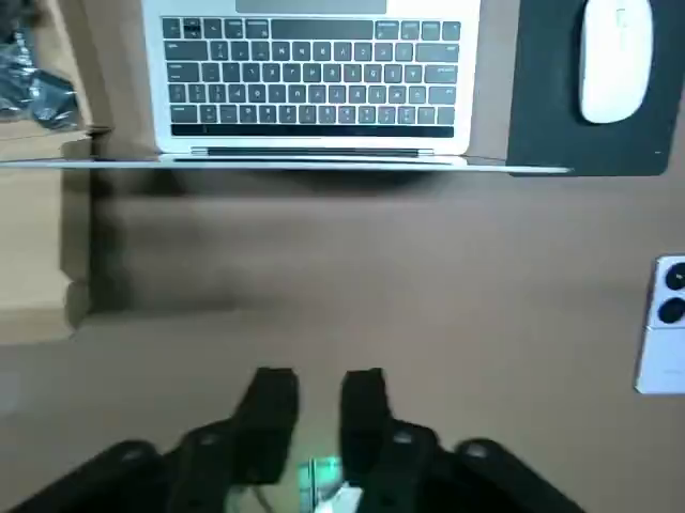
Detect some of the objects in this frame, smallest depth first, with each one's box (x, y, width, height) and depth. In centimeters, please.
cardboard box: [0, 0, 110, 344], 34.8 cm
white computer mouse: [580, 0, 74, 124], 36.0 cm
clear plastic bag: [0, 29, 78, 101], 36.4 cm
silver laptop: [142, 0, 339, 164], 38.9 cm
black mouse pad: [507, 0, 178, 176], 40.4 cm

